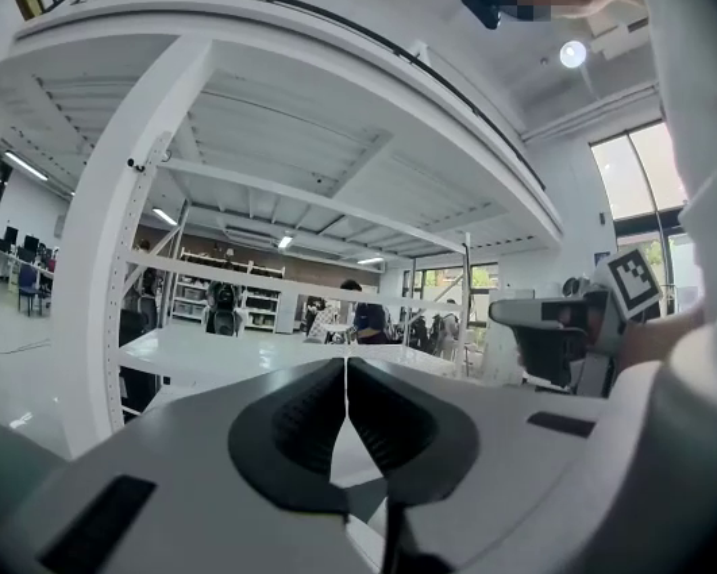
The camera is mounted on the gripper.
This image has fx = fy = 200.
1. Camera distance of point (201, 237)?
It's 166.3 in away.
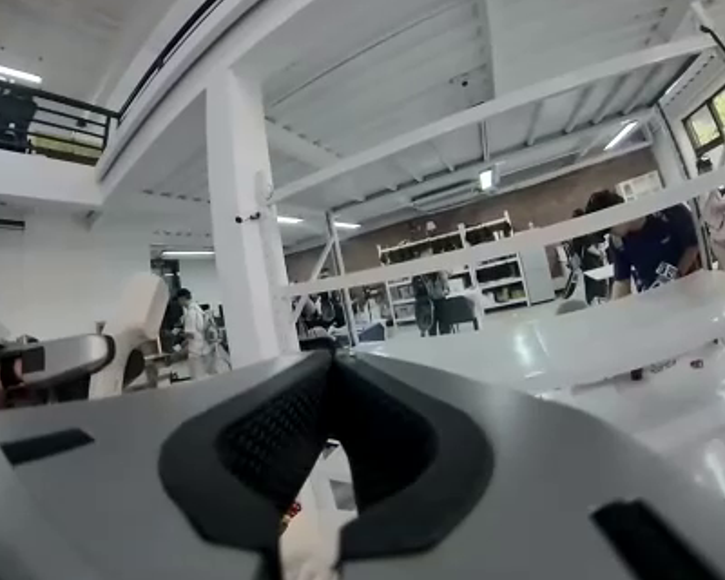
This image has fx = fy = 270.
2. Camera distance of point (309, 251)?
It's 195.6 in away.
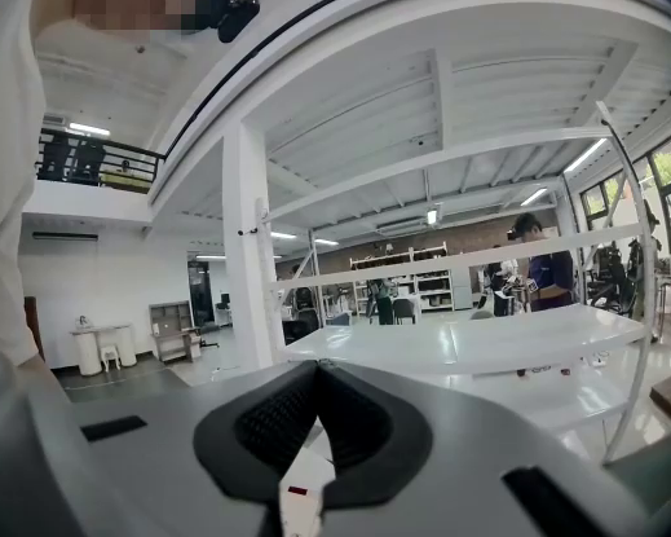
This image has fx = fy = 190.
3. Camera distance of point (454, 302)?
It's 200.7 in away.
